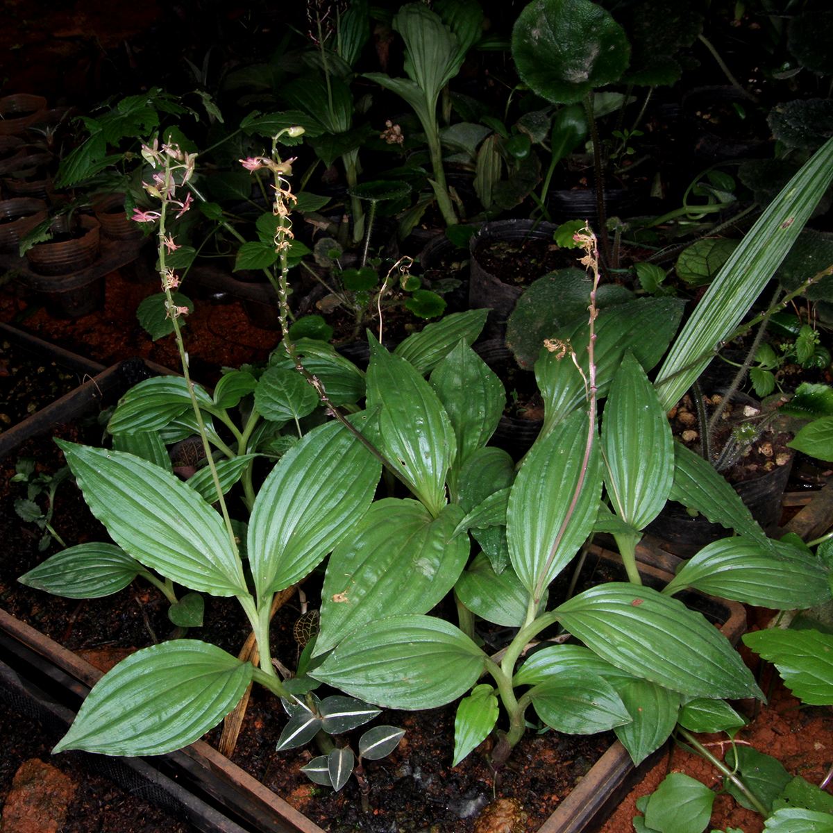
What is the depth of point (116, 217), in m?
2.439
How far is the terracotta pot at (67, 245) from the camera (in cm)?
230.1
